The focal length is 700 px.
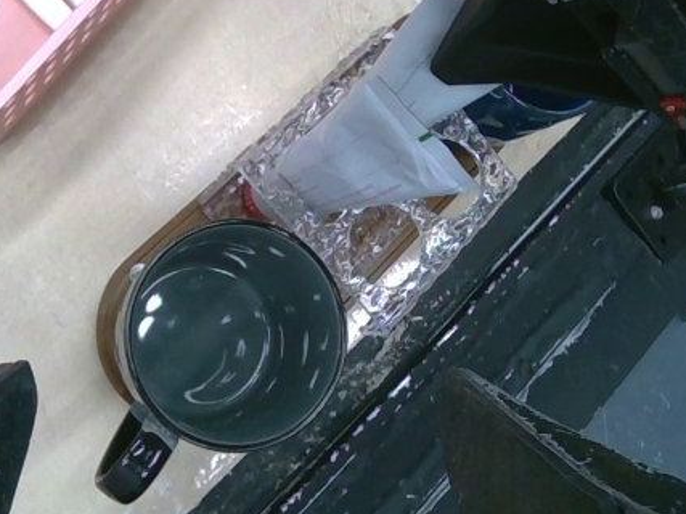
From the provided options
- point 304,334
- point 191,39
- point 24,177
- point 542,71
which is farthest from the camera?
point 191,39

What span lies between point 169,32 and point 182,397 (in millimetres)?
205

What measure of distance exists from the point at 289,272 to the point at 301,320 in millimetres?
26

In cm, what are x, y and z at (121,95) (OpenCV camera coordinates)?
(-12.3, -8.9, 37.2)

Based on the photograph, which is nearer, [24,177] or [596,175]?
[24,177]

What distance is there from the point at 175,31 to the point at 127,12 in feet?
0.093

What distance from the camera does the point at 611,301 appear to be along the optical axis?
48.7 cm

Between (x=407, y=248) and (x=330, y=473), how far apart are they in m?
0.156

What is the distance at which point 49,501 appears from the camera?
33.3 cm

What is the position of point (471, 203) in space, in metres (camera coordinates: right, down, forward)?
(0.058, -0.025, 0.328)

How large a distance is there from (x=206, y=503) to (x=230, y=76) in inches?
9.48

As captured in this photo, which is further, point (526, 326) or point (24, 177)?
point (526, 326)

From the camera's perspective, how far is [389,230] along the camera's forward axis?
1.015 ft

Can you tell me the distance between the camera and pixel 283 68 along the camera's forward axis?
0.414 metres

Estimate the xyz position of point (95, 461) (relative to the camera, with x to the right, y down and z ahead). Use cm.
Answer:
(-12.8, 10.6, 34.4)

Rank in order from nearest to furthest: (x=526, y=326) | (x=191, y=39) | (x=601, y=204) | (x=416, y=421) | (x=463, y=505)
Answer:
(x=463, y=505), (x=191, y=39), (x=416, y=421), (x=526, y=326), (x=601, y=204)

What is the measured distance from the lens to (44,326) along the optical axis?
13.44 inches

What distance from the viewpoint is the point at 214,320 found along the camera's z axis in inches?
13.40

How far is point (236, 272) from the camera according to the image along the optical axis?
0.315 meters

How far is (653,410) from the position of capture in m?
0.489

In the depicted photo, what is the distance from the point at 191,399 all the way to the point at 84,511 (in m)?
0.086

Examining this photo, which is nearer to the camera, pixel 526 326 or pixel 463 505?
pixel 463 505

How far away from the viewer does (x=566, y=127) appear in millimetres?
500
